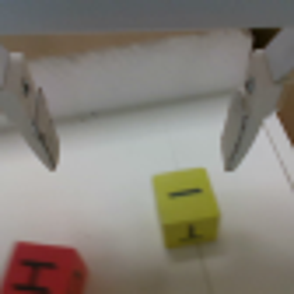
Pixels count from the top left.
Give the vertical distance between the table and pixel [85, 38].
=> 8.1 centimetres
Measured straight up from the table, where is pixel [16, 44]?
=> 8.3 centimetres
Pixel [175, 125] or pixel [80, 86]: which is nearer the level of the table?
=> pixel [175, 125]
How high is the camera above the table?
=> 23.3 centimetres
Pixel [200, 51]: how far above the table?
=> 4.9 centimetres
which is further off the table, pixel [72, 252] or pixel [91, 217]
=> pixel [72, 252]
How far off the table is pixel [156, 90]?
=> 1.6 centimetres
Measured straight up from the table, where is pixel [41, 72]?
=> 5.2 centimetres
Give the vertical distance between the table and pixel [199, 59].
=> 4.2 centimetres
